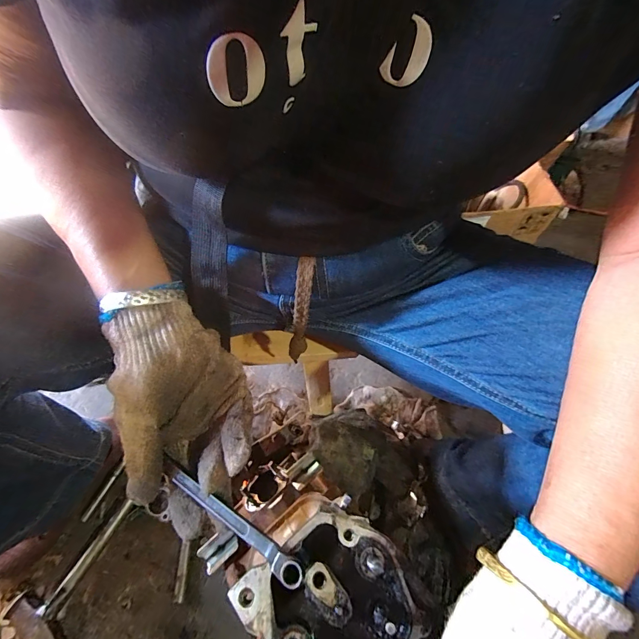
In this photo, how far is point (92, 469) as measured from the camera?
1.483 feet

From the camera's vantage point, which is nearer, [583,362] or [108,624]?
[583,362]

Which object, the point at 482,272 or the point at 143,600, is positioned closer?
the point at 482,272

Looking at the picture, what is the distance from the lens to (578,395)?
0.217 meters

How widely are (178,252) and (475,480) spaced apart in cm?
41.8

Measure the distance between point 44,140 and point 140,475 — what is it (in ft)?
0.832

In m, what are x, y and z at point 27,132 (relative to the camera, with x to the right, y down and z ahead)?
(-0.209, -0.134, 0.216)

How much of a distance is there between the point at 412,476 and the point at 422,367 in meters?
0.273

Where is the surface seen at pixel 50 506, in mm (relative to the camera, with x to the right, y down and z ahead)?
(-332, 227, 405)

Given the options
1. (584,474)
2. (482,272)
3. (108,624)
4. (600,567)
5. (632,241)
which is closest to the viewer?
(600,567)

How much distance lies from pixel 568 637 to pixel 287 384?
1.700ft

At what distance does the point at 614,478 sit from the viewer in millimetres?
185

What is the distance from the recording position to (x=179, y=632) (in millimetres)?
463

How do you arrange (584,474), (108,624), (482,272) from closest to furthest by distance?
(584,474) → (482,272) → (108,624)

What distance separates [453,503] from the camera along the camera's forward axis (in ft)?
1.611

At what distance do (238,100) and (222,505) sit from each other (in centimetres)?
25.1

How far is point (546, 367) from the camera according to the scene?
0.270 metres

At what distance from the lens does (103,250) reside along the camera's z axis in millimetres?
238

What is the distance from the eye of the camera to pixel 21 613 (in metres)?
0.425

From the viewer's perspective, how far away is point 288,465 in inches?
15.15

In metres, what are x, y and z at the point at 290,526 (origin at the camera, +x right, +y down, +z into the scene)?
(-0.024, 0.155, 0.269)

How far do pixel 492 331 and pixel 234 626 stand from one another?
19.92 inches

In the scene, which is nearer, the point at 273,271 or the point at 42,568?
the point at 273,271
